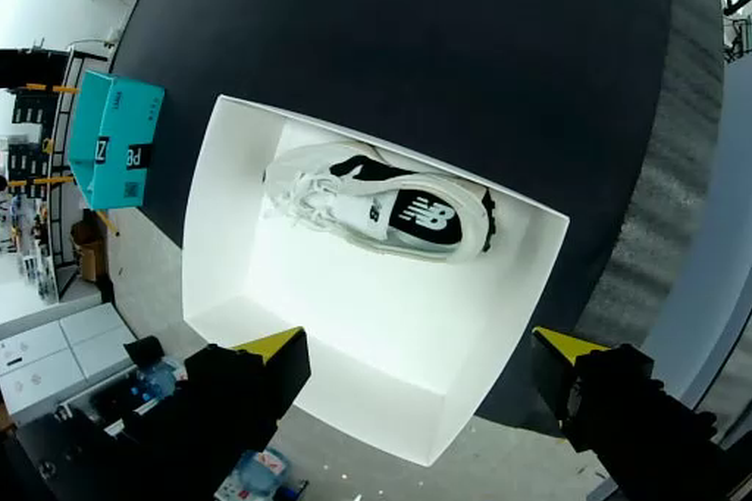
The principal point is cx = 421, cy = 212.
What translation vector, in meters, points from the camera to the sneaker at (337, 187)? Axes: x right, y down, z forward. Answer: (-0.087, -0.030, 0.316)
